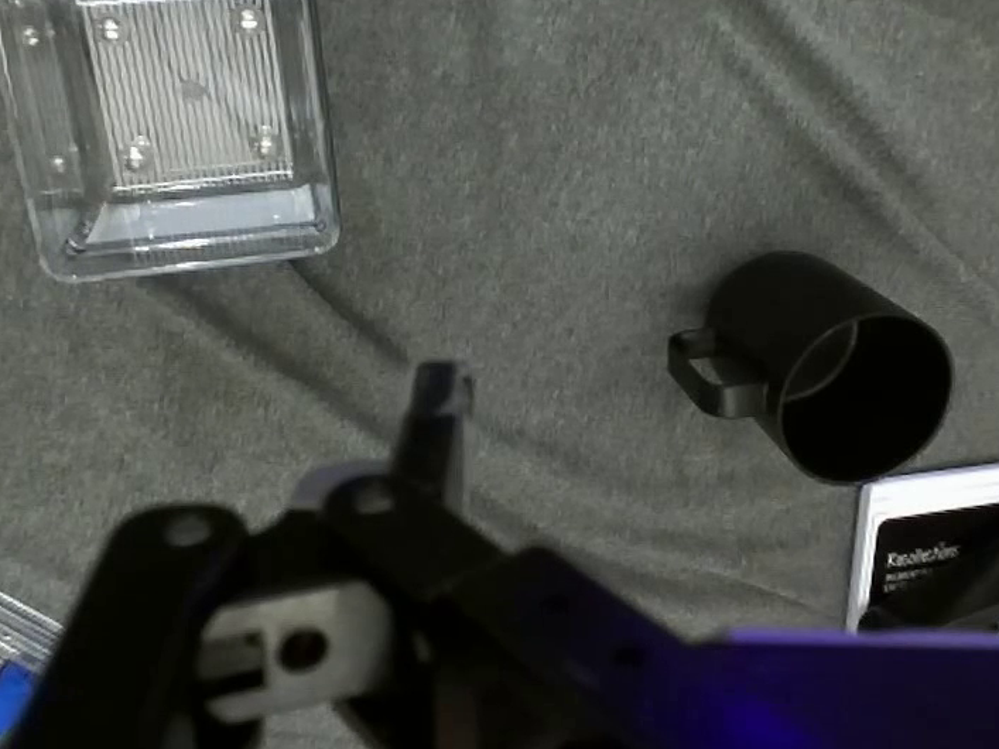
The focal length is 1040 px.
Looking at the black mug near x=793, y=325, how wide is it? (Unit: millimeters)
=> Maybe 84 millimeters.
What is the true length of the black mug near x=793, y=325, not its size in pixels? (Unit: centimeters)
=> That's around 12.6 centimeters.
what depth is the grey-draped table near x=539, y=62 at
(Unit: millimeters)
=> It's about 472 millimeters away.
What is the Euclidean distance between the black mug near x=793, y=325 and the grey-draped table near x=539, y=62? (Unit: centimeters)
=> I'd say 16.6 centimeters.
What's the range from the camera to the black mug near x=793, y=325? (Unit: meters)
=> Maybe 0.466 meters.
